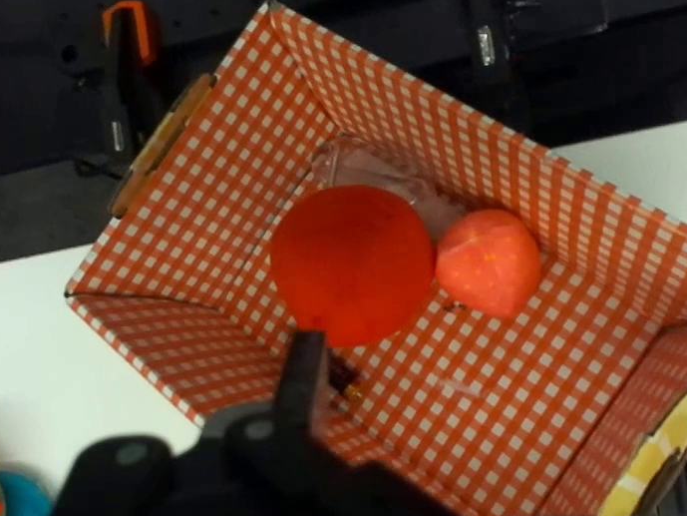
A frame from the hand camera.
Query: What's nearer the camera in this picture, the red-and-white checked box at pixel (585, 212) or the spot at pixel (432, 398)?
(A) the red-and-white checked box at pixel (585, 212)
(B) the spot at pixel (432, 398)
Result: A
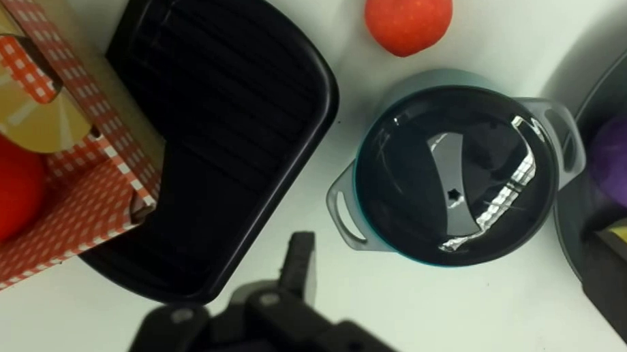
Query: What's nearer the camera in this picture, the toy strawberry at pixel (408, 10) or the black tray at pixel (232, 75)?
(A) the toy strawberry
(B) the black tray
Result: A
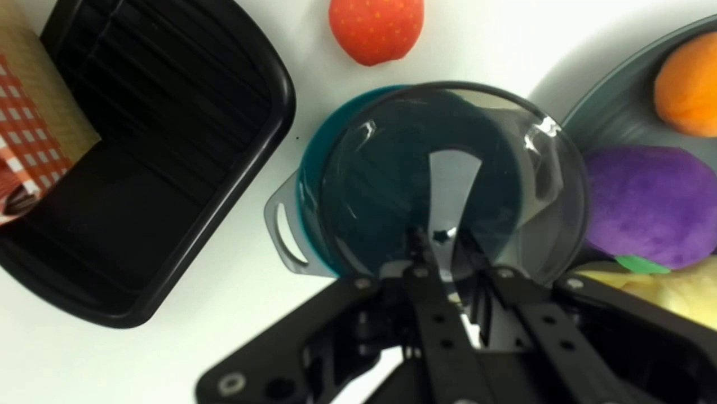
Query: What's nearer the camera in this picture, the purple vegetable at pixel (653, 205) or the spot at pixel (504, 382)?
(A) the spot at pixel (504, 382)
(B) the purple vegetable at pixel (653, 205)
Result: A
